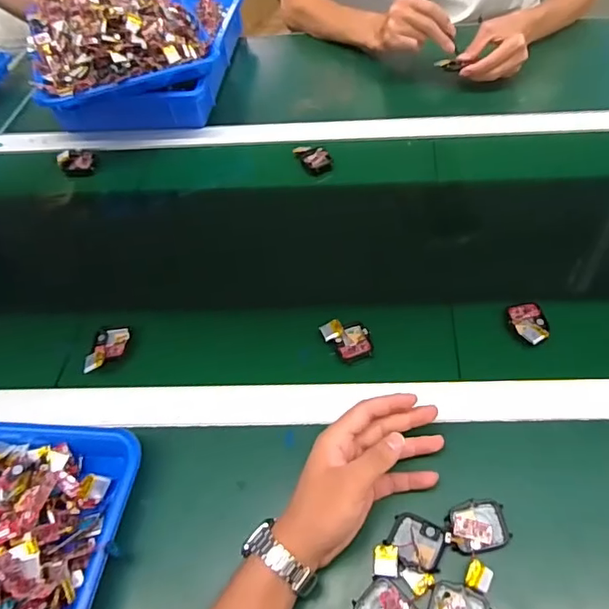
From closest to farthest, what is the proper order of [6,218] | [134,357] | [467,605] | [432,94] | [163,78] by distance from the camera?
[467,605] → [134,357] → [163,78] → [432,94] → [6,218]

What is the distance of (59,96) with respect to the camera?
702 mm

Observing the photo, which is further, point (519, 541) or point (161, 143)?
point (161, 143)

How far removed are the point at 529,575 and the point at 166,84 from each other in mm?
722

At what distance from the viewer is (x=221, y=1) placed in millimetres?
928

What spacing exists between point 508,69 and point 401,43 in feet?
0.538

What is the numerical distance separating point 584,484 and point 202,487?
328 mm

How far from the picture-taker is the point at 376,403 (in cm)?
40.7

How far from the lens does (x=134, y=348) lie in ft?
1.844

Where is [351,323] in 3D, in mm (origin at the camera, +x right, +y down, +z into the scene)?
(52, 20, 530)

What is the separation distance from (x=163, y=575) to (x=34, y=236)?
2.646 ft

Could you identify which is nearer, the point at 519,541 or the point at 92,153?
the point at 519,541

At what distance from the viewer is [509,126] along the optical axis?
2.421 feet

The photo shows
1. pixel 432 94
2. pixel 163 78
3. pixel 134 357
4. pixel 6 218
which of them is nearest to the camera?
pixel 134 357

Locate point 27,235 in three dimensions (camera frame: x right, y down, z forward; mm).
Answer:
(-513, -129, 1037)

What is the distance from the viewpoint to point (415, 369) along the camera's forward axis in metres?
0.493

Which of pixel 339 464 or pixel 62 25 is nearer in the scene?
pixel 339 464

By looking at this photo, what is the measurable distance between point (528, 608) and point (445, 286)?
2.547ft

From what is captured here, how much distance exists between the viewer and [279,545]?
0.367m

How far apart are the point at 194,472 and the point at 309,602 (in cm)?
15.0

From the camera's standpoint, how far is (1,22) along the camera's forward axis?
3.451 ft

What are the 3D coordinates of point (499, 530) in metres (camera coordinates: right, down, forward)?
(0.158, 0.181, 0.389)

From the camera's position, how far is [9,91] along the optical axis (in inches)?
34.57
